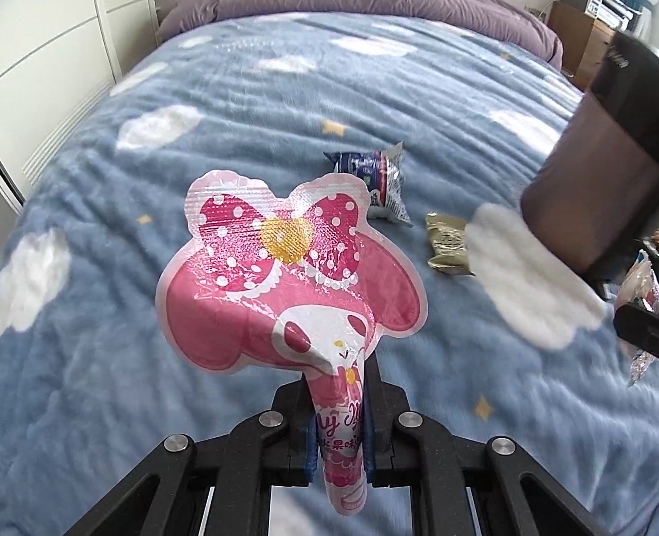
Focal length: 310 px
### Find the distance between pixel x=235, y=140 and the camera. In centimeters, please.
31.5

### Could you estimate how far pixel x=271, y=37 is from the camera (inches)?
23.1

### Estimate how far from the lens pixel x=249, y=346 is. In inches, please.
3.1

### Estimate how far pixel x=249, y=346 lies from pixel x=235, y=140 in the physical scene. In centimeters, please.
29.9

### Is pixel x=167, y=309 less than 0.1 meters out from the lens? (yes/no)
Yes.

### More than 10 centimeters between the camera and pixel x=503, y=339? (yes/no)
Yes.

